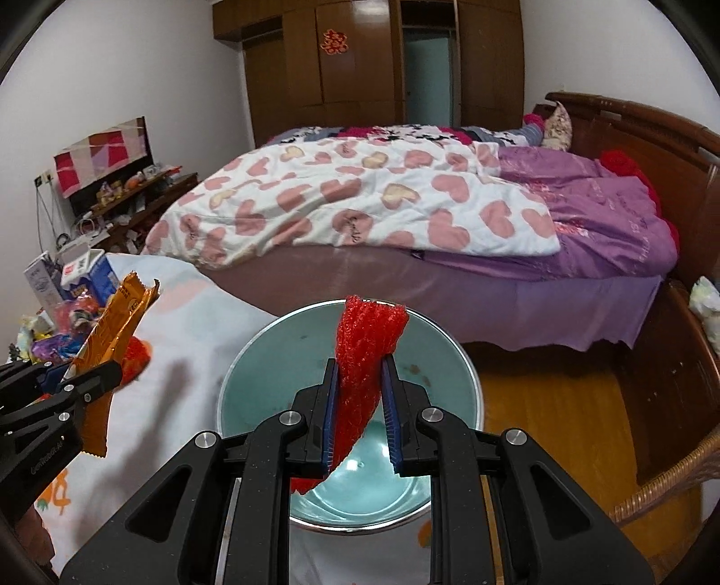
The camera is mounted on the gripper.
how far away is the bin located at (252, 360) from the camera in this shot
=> 25.6 cm
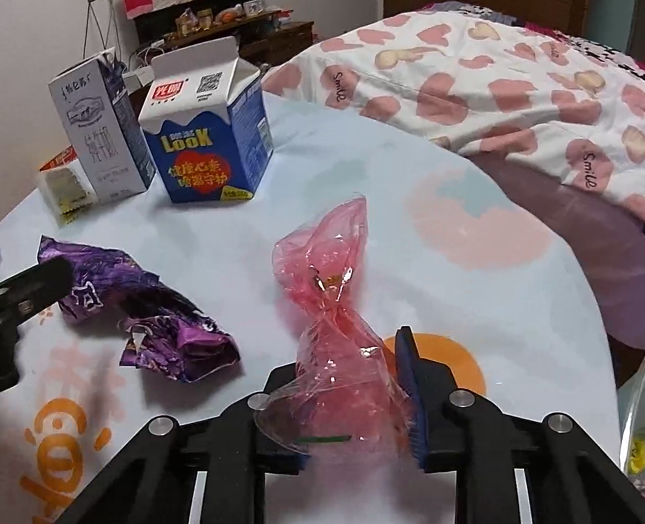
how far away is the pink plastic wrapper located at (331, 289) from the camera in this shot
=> 12.0 cm
